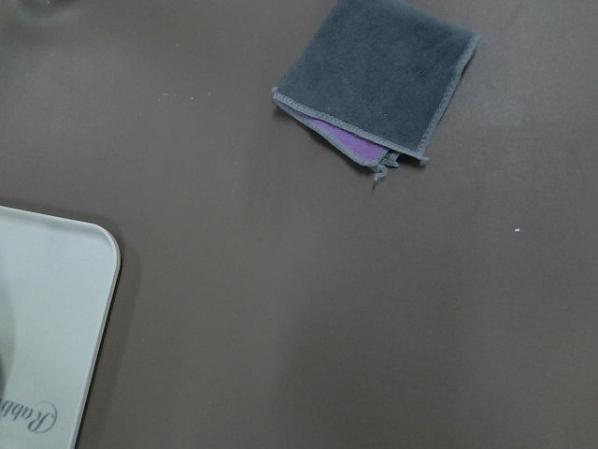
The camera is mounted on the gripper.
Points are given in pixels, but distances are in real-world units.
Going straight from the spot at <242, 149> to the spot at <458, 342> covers twenty-three centimetres.
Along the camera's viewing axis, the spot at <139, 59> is forty-one centimetres out.
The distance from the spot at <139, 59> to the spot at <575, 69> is thirty-seven centimetres.
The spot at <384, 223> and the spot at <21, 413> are thirty-five centimetres apart.
